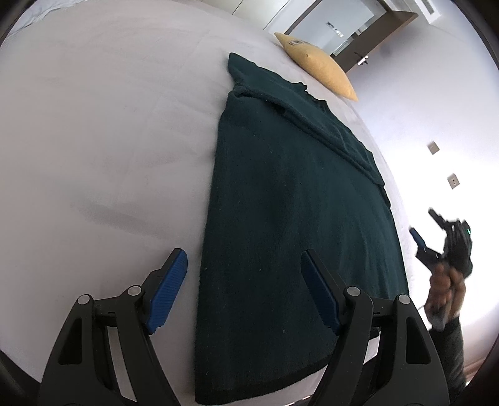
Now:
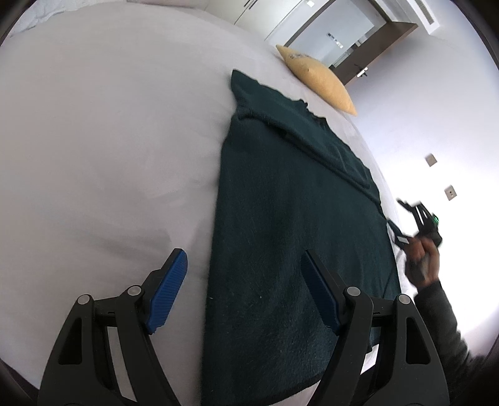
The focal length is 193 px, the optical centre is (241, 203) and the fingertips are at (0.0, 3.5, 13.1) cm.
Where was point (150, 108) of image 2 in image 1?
[145, 86]
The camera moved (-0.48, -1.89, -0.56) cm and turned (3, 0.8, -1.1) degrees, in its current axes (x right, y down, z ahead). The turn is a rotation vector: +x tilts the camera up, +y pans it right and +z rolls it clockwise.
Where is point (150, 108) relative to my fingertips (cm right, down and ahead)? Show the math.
In image 1: (145, 86)
Lens distortion: too large to triangulate
Depth by eye ≈ 18.4 cm
Right of the camera ≈ -10.5 cm
Down from the camera ≈ -10.8 cm
From the fingertips = (right, down, depth) − fingertips = (-10.5, -10.8, 18.4) − (0.0, 3.5, 13.1) = (-10.5, -14.3, 5.3) cm
Would the fingertips close on that exact spot? no
